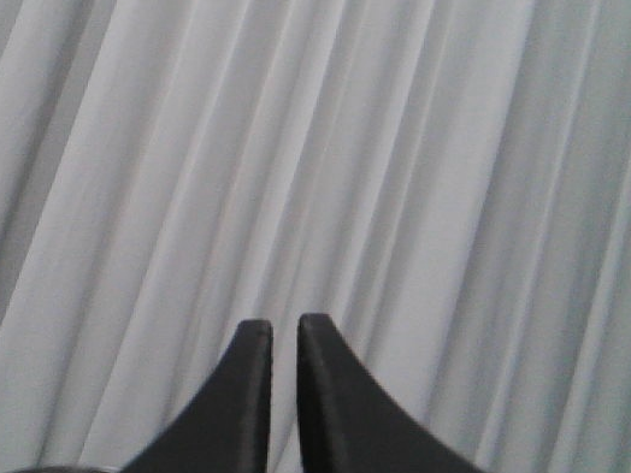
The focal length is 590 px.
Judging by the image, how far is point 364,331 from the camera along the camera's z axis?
87.7cm

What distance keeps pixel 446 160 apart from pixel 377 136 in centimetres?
14.6

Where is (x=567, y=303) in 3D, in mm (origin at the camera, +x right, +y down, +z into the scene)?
(427, 113, 1051)

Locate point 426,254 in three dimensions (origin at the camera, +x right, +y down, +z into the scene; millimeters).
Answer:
(157, 25, 855)

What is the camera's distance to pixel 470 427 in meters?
0.916

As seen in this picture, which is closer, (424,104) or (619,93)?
(424,104)

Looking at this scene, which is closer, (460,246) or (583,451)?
(460,246)

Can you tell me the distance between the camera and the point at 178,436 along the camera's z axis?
0.076 m

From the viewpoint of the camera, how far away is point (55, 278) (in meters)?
0.750

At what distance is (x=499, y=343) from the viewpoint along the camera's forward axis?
917 millimetres

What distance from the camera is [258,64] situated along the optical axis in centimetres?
81.8

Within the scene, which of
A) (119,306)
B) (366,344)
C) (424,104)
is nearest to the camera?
(119,306)

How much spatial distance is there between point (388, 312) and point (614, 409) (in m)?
0.421

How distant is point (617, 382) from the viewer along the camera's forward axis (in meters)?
1.052

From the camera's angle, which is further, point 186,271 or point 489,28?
point 489,28

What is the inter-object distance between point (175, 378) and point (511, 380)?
0.507 metres

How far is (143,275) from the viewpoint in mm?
784

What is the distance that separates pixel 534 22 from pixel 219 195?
0.634 meters

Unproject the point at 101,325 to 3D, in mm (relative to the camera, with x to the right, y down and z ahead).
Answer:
(-283, 118, 782)

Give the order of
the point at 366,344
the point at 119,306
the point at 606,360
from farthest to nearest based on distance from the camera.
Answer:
1. the point at 606,360
2. the point at 366,344
3. the point at 119,306

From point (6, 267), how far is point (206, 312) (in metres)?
0.263

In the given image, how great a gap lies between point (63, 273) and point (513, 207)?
0.714 m

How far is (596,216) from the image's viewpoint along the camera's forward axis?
1058 millimetres
